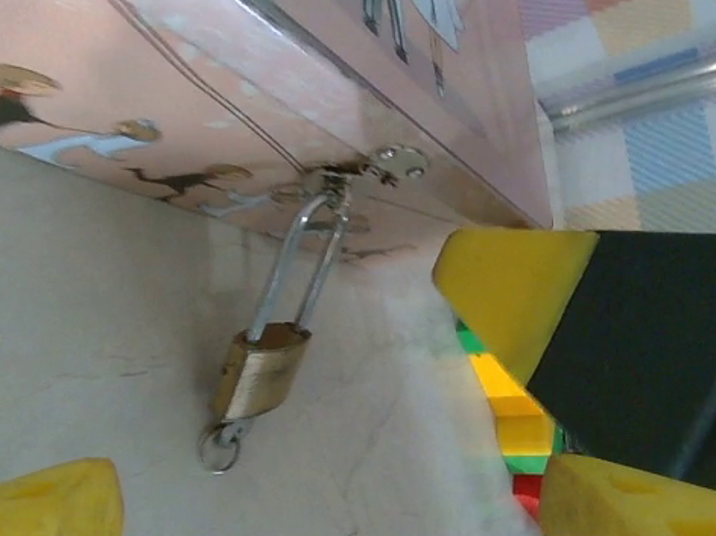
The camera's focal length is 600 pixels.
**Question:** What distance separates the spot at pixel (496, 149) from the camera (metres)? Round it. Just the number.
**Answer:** 0.20

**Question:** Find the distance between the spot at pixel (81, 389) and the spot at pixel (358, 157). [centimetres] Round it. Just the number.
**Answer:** 9

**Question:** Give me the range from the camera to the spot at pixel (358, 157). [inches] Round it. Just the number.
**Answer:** 6

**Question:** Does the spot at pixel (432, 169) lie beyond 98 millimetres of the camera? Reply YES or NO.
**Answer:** YES

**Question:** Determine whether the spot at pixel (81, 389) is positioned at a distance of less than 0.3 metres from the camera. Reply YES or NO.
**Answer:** YES

